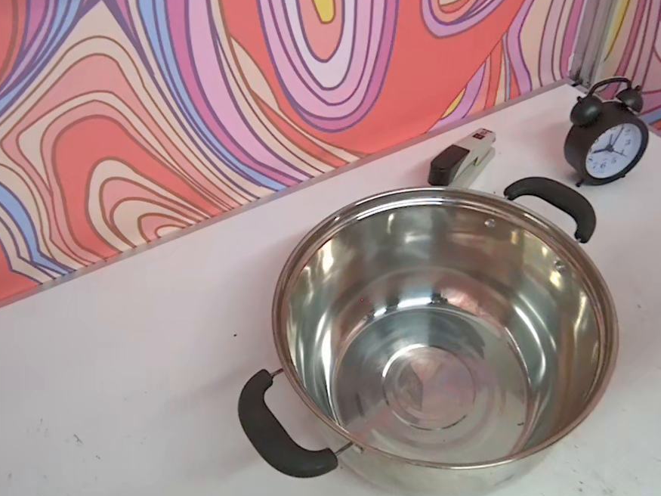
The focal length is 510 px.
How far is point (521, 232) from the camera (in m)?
0.46
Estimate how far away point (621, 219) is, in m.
0.61
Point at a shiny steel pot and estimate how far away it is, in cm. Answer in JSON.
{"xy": [442, 304], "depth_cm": 51.9}
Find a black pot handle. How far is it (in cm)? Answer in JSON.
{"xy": [291, 459], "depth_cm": 31.6}
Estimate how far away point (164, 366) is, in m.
0.52
